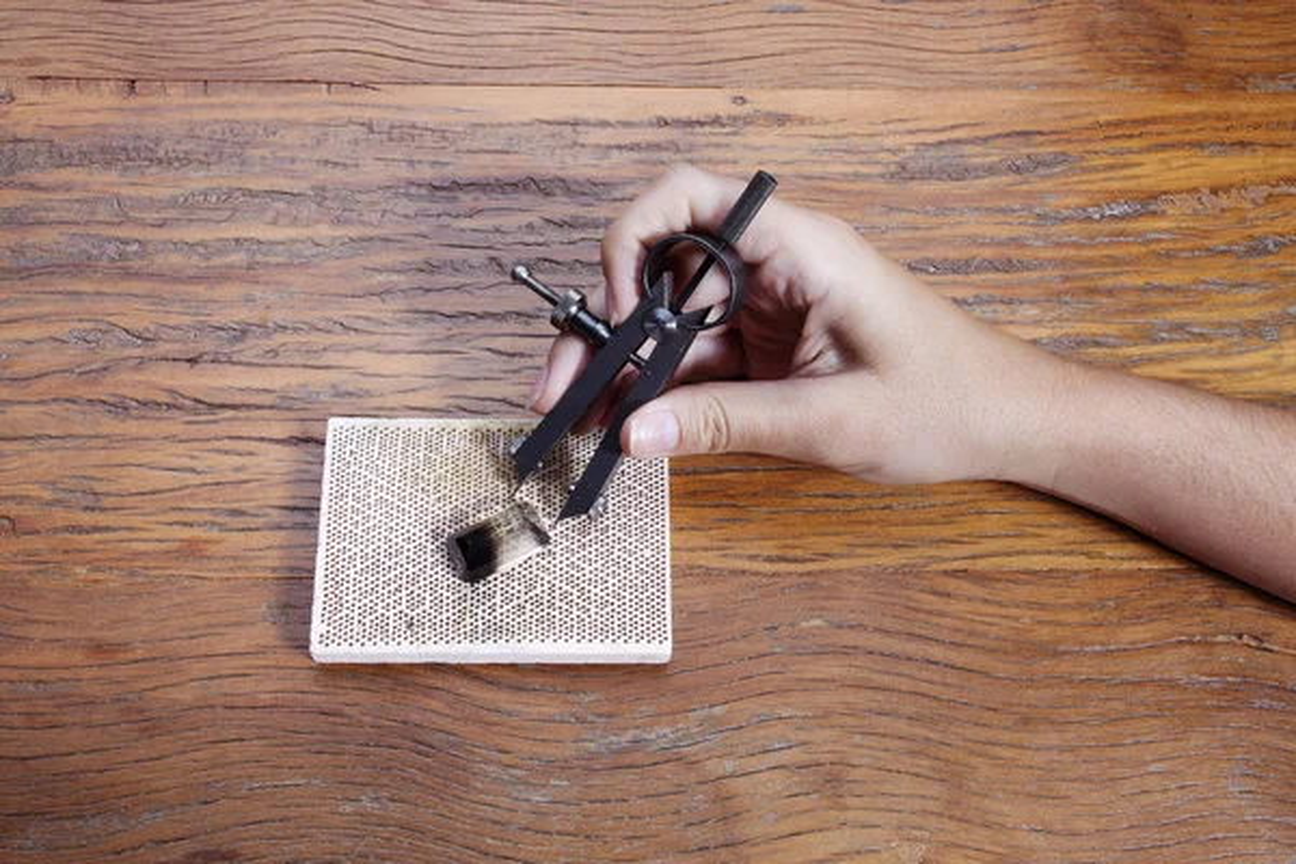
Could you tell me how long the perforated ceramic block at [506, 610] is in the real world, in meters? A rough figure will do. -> Probably 0.13 meters.
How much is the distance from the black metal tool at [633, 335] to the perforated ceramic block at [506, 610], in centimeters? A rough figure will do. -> 11 centimeters or so.
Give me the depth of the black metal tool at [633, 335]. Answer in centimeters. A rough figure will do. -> Estimated at 64 centimeters.
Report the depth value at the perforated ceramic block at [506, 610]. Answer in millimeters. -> 661 millimeters from the camera.
